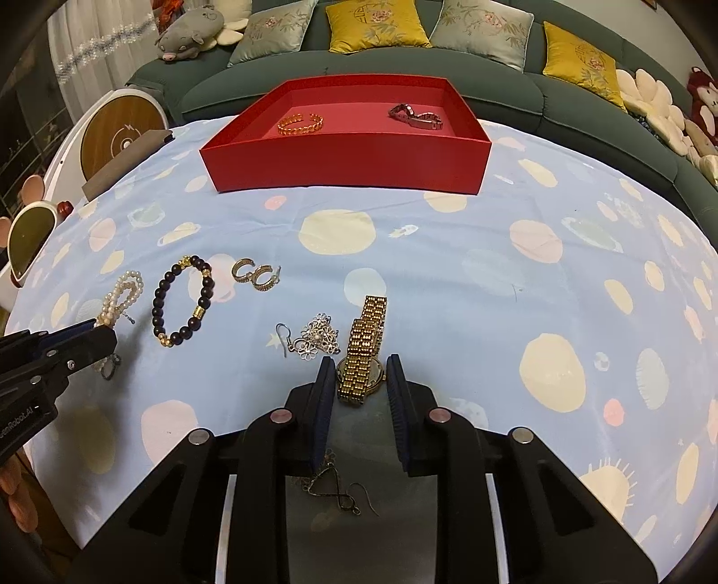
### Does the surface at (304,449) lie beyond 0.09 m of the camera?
No

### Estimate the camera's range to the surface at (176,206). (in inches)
About 9.1 in

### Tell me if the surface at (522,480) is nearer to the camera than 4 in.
Yes

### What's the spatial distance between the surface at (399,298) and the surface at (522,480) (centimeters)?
About 11.8 cm

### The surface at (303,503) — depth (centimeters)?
About 9.6 cm

